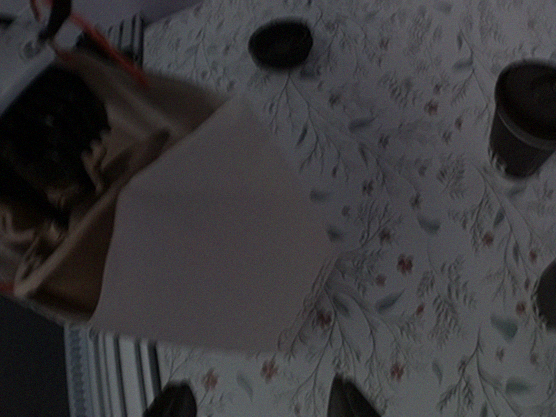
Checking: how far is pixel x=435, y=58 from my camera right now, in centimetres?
Pixel x=435, y=58 sits about 45.3 centimetres away.
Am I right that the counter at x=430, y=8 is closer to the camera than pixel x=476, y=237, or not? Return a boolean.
False
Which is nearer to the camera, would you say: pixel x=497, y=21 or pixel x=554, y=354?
Pixel x=554, y=354 is the nearer one.
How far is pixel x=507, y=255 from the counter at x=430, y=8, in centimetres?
Roughly 38.7 centimetres.
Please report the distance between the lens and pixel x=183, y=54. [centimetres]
About 57.6 centimetres.
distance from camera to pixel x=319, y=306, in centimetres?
The camera is 36.3 centimetres from pixel x=319, y=306.
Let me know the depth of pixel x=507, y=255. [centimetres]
Approximately 33.4 centimetres.
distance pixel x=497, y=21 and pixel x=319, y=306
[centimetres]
roughly 48.5 centimetres
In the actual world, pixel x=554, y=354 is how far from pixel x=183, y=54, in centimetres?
64.9 centimetres
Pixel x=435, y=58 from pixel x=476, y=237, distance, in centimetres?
My estimate is 25.2 centimetres.
